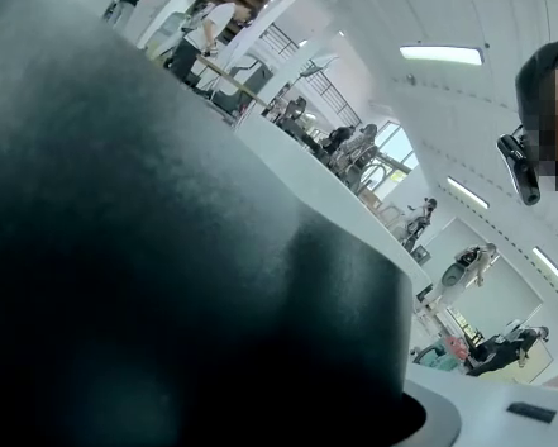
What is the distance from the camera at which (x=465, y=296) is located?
11.611ft

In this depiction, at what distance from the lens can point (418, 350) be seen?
4.069 ft

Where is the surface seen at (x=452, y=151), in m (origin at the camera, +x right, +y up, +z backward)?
(3.722, 1.834, -3.211)

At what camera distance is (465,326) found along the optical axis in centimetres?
320.9

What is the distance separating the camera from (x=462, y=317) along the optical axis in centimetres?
337.1

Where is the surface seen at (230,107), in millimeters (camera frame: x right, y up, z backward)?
(-907, 2096, -3351)

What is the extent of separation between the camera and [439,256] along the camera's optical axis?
441.5 cm

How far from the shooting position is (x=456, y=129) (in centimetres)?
264.5

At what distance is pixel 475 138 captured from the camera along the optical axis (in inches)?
91.15

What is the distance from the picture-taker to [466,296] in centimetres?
350.7

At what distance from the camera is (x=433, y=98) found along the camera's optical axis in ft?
8.30
